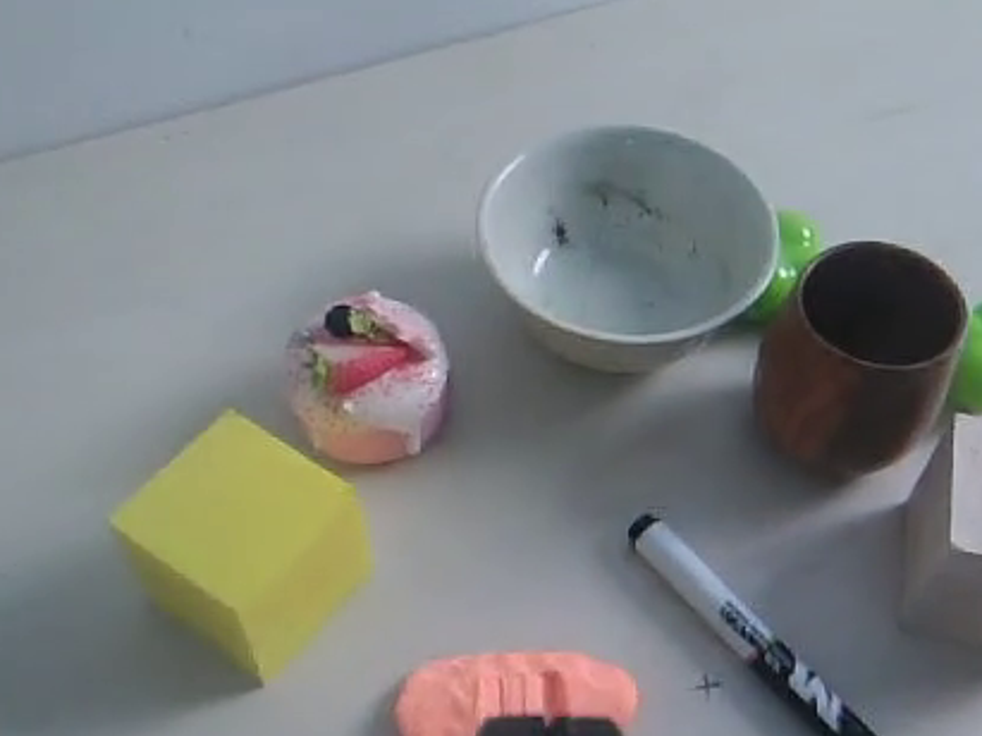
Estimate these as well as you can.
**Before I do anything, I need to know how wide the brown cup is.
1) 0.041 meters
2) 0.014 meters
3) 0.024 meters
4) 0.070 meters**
4

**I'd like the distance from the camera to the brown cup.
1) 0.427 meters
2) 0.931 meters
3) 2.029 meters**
1

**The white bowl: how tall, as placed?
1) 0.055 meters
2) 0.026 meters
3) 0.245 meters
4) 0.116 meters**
1

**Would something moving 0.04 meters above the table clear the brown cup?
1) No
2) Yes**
1

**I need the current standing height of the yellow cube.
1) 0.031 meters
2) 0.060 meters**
2

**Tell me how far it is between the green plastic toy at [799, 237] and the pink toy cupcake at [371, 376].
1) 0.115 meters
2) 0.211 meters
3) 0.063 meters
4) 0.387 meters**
2

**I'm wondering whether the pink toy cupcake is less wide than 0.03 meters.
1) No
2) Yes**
1

